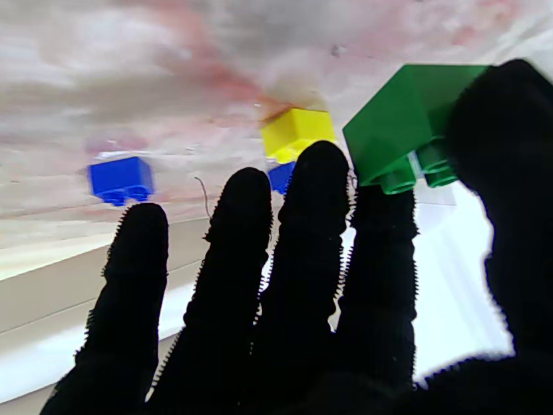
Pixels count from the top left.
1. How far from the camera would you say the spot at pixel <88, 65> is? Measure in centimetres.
13.0 cm
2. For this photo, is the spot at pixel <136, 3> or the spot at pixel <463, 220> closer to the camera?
the spot at pixel <136, 3>
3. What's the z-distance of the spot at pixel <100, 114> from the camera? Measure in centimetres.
16.7 cm
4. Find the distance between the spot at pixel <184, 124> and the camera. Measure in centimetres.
19.5 cm
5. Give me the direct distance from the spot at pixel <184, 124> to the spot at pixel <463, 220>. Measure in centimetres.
71.9 cm
